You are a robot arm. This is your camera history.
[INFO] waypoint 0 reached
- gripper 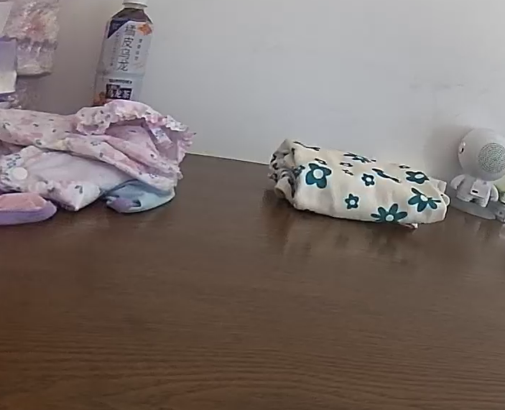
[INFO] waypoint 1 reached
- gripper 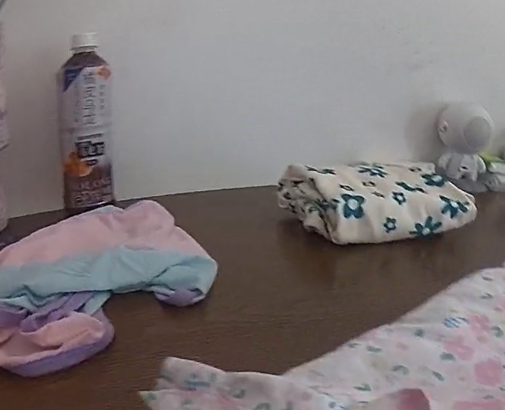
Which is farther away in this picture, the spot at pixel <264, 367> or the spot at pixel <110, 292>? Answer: The spot at pixel <110, 292>, it's more distant.
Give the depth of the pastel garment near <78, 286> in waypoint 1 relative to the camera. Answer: It's roughly 379 millimeters from the lens.
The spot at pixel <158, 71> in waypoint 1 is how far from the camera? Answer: Roughly 659 millimeters from the viewpoint.
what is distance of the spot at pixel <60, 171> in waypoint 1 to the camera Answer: Approximately 641 millimeters.
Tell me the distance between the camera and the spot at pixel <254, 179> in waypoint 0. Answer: Around 638 millimeters.
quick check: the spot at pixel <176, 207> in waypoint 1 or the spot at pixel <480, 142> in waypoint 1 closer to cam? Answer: The spot at pixel <176, 207> in waypoint 1, it seems.
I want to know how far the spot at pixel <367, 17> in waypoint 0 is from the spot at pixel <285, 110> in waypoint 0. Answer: They're about 184 millimeters apart.
